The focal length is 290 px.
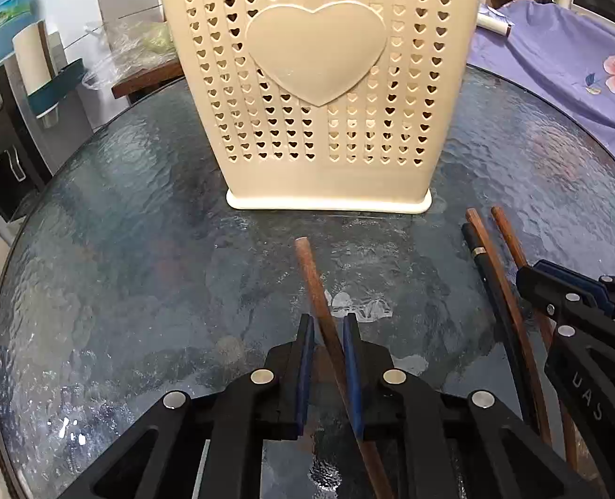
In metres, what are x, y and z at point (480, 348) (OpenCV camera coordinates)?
(0.083, 0.049, 0.116)

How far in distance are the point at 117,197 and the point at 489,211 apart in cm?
30.0

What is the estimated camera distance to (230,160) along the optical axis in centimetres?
15.6

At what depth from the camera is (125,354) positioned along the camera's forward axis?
0.430 feet

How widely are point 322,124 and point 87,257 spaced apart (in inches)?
7.79

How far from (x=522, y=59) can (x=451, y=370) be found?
747mm

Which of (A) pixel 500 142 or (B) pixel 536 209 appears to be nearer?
(B) pixel 536 209

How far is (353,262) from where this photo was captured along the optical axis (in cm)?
15.4

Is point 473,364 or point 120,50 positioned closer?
point 473,364

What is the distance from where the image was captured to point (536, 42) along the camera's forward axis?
410 mm

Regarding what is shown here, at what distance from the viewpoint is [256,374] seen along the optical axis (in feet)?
0.266

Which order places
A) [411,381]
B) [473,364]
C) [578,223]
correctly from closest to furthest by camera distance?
[411,381] < [473,364] < [578,223]

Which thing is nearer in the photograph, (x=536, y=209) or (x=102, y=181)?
(x=536, y=209)

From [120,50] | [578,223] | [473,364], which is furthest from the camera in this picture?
[120,50]

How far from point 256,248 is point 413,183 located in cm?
9.8

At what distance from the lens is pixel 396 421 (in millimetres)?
63

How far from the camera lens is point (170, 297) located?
0.151 m

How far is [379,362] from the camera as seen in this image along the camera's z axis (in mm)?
86

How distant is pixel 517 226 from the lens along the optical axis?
157mm

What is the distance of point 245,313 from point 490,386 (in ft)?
0.414

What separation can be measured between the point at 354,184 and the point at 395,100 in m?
0.057

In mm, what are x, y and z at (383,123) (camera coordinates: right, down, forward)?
(35, -60, 125)

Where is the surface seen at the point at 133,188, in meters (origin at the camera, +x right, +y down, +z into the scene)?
(-0.158, -0.054, 0.221)
